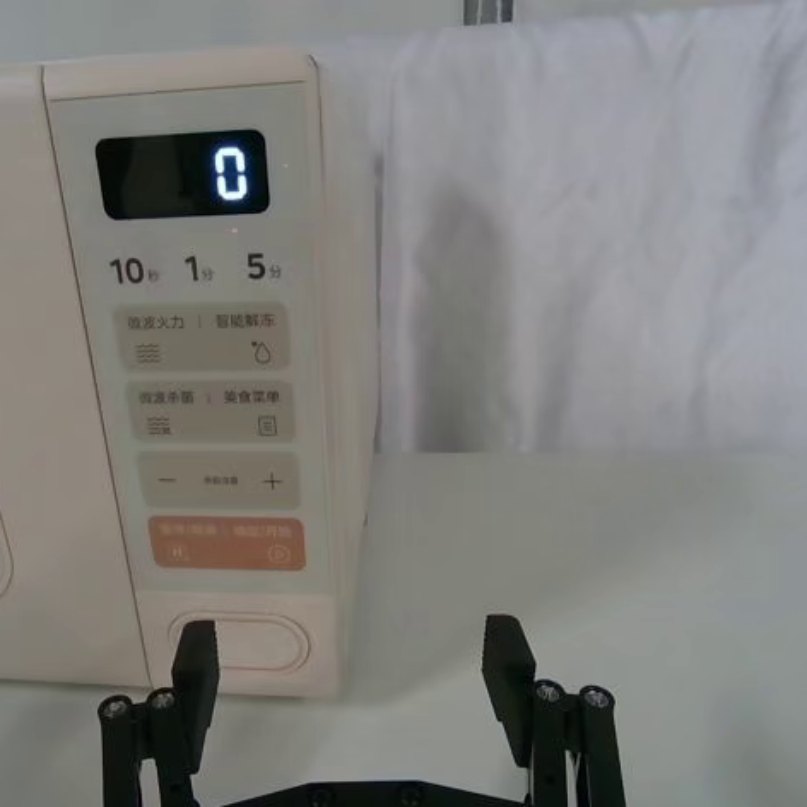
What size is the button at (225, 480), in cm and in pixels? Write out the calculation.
True size: about 5.8 cm
Opposite edges: (141, 480), (298, 480)
Size in the image = 298 - 141 = 157 px
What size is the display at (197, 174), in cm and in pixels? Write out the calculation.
True size: about 5.2 cm
Opposite edges: (99, 180), (266, 170)
Size in the image = sqrt((266 - 99)^2 + (180 - 170)^2) = 167 px
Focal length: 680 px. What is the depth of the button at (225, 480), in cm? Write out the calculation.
Depth = focal length * true size / size in the image = 680 * 5.8 / 157 = 25.1 cm
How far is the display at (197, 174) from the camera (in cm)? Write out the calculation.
Depth = focal length * true size / size in the image = 680 * 5.2 / 167 = 21.2 cm
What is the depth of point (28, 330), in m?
0.230
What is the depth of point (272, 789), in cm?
25.6
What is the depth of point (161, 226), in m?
0.211
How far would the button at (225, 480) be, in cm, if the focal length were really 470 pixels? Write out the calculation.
Depth = focal length * true size / size in the image = 470 * 5.8 / 157 = 17.4 cm
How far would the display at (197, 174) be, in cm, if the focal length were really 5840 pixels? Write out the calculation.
Depth = focal length * true size / size in the image = 5840 * 5.2 / 167 = 181.8 cm
